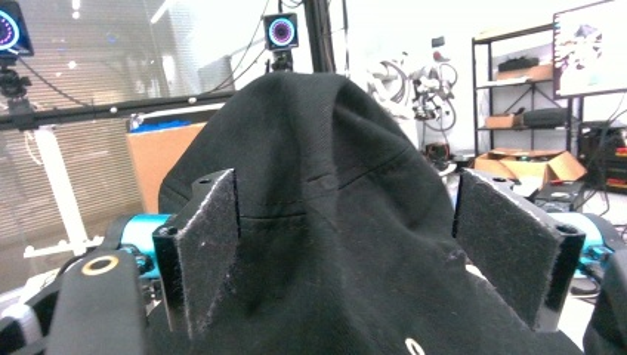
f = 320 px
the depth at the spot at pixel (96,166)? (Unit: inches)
87.2 in

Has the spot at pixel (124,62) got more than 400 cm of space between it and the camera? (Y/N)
N

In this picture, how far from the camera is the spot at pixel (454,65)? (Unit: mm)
3161 mm

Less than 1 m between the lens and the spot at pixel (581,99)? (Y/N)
N

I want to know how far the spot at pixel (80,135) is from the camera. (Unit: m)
2.138 m

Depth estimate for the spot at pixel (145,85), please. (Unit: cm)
217.6 cm

